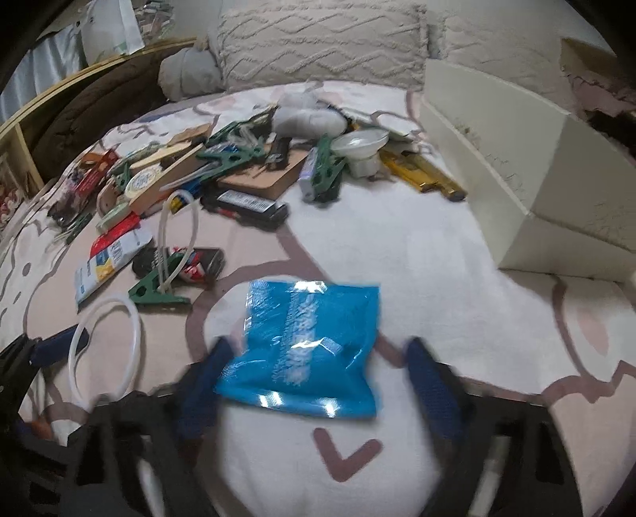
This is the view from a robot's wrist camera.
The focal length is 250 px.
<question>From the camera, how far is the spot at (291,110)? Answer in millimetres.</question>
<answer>Its depth is about 195 mm.</answer>
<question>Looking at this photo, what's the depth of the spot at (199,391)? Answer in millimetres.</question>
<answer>Approximately 73 mm.</answer>
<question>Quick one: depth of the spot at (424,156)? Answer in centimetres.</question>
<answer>Somewhere near 23.1 cm.</answer>
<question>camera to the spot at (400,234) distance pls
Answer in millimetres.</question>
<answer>It's roughly 154 mm from the lens.</answer>
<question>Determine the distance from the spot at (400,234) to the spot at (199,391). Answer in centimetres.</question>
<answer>14.3 cm or so.</answer>
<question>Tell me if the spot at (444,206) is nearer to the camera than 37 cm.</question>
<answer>yes</answer>
